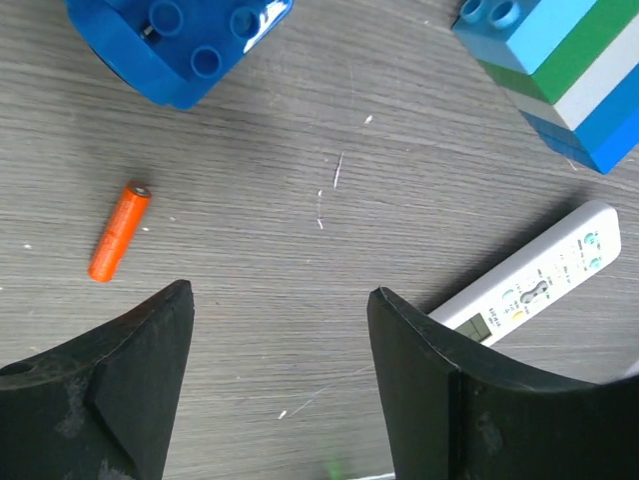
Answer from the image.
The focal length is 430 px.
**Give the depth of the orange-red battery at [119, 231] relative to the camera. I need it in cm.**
16.3 centimeters.

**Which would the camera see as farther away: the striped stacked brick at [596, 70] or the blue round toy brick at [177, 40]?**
The striped stacked brick.

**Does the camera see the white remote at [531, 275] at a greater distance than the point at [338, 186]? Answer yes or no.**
Yes.

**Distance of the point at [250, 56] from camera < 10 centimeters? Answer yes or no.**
No.

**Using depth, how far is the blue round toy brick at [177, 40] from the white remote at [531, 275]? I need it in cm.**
21.9 centimeters.

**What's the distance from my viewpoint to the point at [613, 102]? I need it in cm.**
18.3 centimeters.

